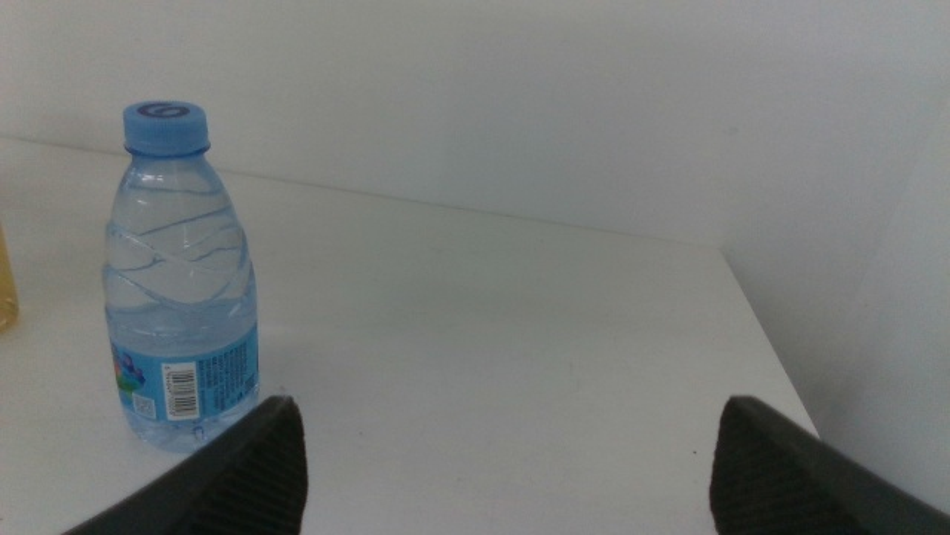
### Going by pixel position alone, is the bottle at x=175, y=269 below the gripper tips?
No.

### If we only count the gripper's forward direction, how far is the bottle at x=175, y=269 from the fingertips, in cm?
16.8 cm or so.

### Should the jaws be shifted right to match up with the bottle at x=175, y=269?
no

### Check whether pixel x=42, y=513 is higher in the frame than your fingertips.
No.

